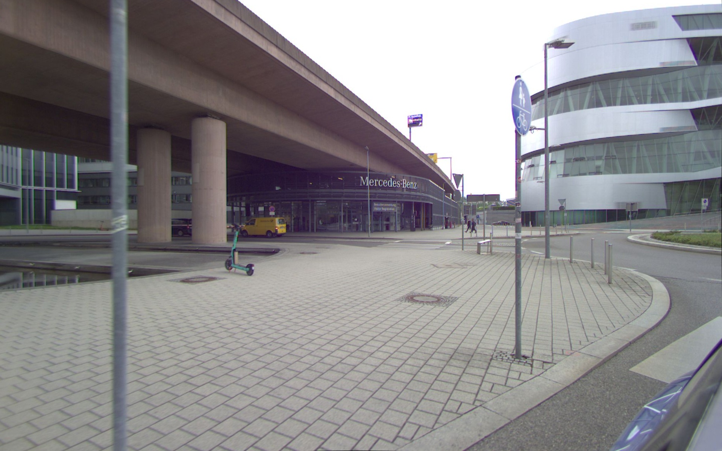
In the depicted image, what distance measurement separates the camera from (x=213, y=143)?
72.9ft

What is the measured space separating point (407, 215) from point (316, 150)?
89.2 ft

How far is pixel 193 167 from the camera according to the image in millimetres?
22176

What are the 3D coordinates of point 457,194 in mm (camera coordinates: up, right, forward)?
(1245, 5003, 18411)

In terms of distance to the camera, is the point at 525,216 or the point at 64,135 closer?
the point at 525,216

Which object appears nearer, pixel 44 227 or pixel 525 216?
pixel 525 216

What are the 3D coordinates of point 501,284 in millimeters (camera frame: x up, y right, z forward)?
(-1376, 3278, 8393)

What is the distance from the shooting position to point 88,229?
49124 mm

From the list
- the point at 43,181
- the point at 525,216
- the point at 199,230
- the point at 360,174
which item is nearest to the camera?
the point at 525,216

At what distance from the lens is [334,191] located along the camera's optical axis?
44.4 metres

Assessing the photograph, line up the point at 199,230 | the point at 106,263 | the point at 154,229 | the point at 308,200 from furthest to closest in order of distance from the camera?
the point at 308,200
the point at 154,229
the point at 199,230
the point at 106,263

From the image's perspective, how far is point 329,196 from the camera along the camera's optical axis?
144 ft

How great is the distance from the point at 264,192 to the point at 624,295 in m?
41.8

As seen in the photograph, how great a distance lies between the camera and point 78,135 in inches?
1156

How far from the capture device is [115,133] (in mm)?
32119

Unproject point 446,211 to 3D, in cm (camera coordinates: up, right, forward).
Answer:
(195, 1780, 7349)

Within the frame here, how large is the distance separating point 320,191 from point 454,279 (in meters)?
36.2

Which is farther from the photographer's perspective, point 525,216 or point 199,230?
point 199,230

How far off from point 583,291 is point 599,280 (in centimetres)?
169

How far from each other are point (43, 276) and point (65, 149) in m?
28.7

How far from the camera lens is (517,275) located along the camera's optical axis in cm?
969

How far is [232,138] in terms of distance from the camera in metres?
29.3

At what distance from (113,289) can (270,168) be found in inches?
1849
